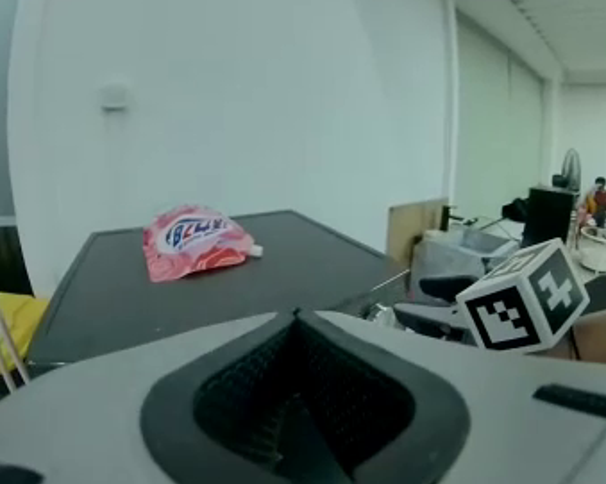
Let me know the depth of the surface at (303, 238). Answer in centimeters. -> 65.1 centimeters
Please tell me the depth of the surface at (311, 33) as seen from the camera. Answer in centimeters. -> 94.5 centimeters
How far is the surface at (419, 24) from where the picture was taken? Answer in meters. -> 1.234 meters
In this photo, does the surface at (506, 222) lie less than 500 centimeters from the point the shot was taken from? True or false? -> true
